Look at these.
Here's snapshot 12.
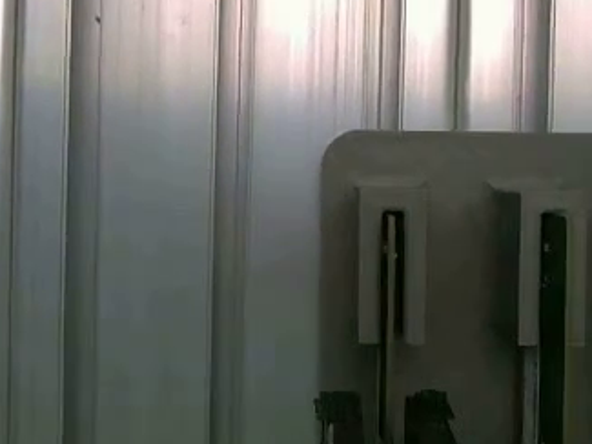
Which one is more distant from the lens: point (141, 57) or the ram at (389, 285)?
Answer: point (141, 57)
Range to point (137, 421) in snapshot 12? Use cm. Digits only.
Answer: 20
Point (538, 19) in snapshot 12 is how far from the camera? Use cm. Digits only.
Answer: 19
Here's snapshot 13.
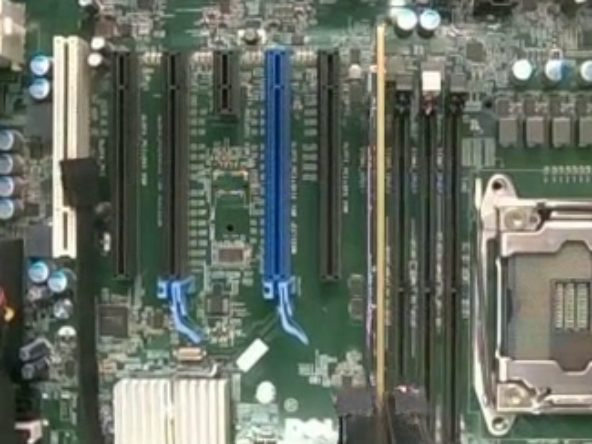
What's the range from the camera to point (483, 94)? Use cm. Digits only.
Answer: 28
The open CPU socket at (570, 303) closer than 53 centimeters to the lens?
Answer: yes
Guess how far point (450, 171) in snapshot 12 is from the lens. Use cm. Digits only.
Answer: 18
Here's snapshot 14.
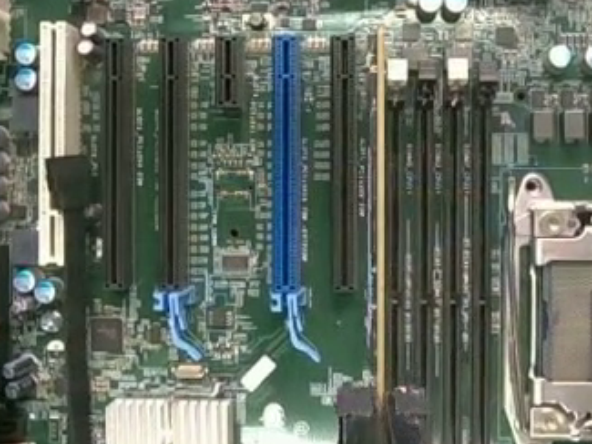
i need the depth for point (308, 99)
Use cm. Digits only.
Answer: 26
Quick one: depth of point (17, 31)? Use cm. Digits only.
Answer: 27
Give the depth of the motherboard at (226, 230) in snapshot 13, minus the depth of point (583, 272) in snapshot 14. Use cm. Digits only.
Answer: 4
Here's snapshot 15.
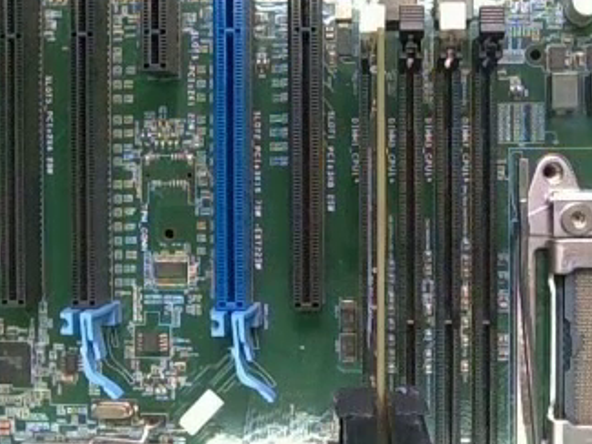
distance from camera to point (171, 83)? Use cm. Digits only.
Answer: 20
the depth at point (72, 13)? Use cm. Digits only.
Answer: 20
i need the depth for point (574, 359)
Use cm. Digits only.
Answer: 19
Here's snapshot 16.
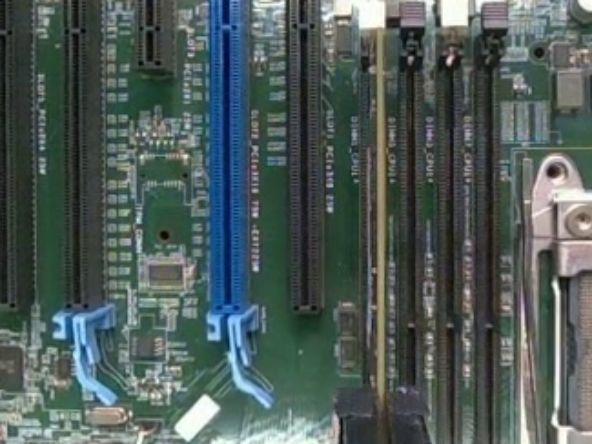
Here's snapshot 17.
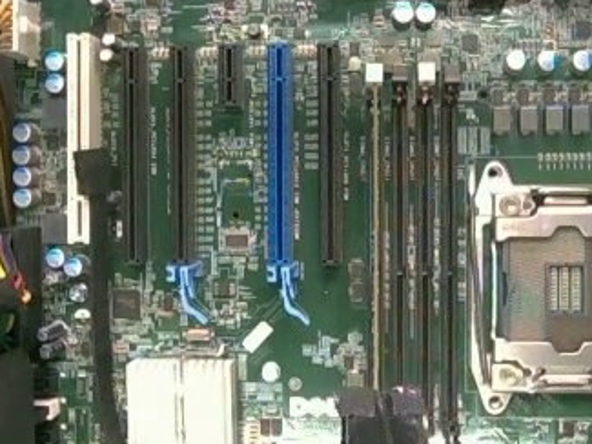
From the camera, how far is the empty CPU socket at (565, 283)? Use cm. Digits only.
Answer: 29
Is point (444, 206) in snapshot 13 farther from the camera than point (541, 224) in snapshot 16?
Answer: yes
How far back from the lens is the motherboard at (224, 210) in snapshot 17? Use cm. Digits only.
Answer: 30
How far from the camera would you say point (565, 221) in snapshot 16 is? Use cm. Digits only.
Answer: 19
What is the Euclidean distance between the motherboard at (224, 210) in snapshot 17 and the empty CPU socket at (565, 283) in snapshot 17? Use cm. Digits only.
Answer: 14
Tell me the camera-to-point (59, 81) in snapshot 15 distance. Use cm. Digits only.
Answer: 21
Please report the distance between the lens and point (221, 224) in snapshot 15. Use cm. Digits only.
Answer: 20
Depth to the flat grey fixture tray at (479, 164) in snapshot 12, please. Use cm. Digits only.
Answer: 18
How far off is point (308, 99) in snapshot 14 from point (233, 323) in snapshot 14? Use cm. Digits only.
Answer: 9
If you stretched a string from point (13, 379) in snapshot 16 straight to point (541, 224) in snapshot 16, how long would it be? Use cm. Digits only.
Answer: 15
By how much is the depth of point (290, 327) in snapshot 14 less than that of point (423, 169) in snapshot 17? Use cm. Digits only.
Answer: 5
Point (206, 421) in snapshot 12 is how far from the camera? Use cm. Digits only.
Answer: 20
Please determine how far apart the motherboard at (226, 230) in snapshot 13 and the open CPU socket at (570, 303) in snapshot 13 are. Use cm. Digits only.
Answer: 14
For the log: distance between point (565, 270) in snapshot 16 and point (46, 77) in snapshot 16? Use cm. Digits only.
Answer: 15
